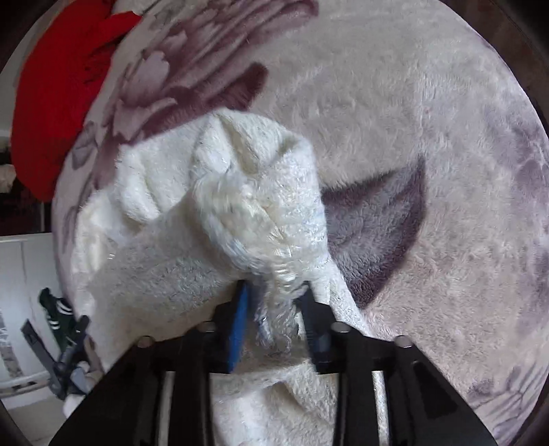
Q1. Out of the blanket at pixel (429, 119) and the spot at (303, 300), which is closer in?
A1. The closer one is the spot at (303, 300).

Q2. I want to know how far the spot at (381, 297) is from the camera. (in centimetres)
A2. Approximately 15 centimetres.

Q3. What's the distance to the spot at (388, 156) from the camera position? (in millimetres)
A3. About 142 millimetres.

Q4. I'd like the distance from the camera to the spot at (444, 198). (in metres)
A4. Close to 0.12 metres.

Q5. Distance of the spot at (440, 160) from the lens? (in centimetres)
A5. Estimated at 12 centimetres.

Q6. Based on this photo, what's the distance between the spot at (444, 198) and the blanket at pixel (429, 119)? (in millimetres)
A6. Close to 70 millimetres.

